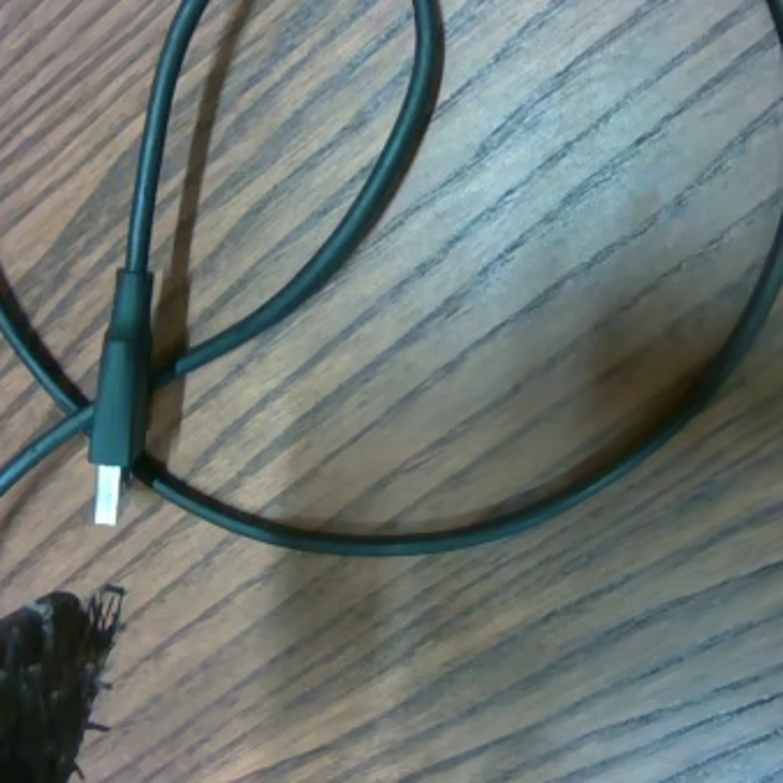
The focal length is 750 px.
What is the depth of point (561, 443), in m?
0.14
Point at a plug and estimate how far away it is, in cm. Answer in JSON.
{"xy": [123, 392], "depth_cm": 14.6}
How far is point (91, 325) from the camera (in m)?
0.16
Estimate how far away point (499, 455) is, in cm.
14.5
